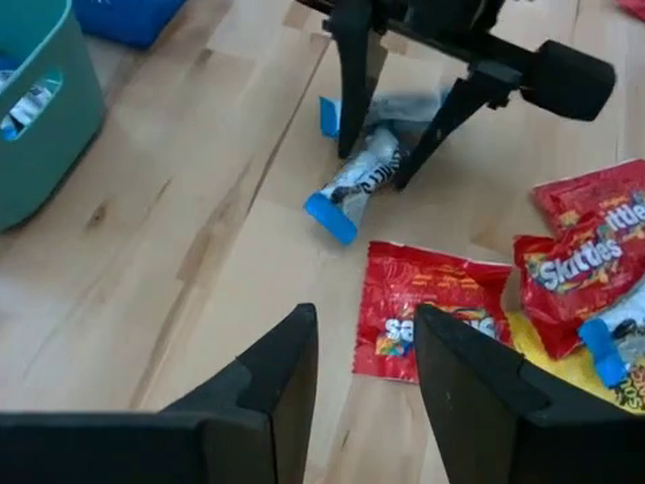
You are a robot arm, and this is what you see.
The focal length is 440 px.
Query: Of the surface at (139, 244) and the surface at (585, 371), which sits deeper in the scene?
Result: the surface at (139, 244)
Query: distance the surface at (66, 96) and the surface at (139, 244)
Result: 9.0cm
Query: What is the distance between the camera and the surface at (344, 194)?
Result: 24.8cm
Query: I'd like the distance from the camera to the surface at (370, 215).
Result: 26.4cm
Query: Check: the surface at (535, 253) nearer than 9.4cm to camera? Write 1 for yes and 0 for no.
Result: 0
